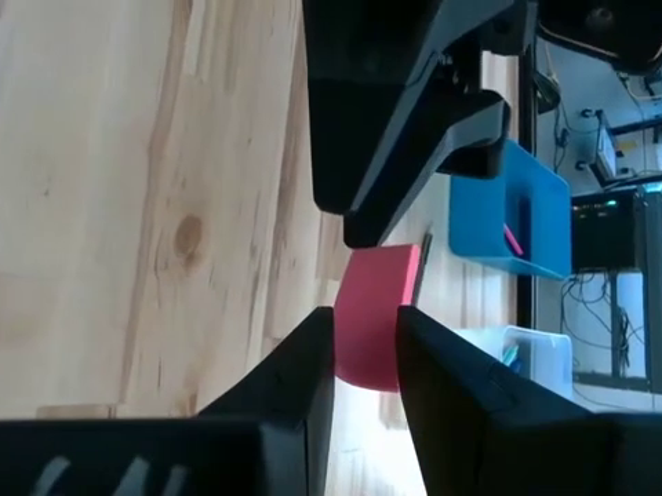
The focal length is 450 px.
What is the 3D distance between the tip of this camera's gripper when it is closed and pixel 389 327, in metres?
0.005

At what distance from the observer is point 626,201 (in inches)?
106.66

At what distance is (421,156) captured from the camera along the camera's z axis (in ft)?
0.482

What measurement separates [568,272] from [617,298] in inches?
114.85

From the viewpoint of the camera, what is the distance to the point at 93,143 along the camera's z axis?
0.246m

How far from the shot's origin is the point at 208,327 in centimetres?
28.7

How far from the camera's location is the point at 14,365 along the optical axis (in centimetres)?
21.3

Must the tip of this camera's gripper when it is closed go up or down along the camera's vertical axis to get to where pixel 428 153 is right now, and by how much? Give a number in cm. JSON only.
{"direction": "up", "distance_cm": 5.0}

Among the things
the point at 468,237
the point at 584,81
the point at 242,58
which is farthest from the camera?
the point at 584,81

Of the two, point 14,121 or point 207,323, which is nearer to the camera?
point 14,121

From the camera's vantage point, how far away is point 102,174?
9.78 inches

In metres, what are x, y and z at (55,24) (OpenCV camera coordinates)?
(-0.149, -0.121, 0.237)

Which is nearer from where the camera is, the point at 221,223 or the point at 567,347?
the point at 221,223

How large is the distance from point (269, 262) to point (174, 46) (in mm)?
156

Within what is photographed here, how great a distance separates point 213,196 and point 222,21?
0.125 metres

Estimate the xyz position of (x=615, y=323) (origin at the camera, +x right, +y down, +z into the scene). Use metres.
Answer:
(1.885, 0.498, 2.947)

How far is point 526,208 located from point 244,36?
44.7cm

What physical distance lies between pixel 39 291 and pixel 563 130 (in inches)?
141.73

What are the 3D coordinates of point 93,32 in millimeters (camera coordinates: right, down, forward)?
(-135, -123, 250)

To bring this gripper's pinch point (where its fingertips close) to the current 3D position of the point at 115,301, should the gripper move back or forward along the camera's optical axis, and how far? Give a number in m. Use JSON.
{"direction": "forward", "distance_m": 0.139}

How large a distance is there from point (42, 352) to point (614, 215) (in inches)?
124.10

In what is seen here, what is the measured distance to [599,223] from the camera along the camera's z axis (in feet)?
9.160

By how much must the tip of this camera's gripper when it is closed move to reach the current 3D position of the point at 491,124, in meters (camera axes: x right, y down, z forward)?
(0.046, -0.062, 0.046)

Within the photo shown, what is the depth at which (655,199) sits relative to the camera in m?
2.917

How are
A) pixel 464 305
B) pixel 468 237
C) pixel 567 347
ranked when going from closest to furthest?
1. pixel 468 237
2. pixel 464 305
3. pixel 567 347

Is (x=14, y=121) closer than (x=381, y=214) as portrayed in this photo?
No

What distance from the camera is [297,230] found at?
13.57 inches
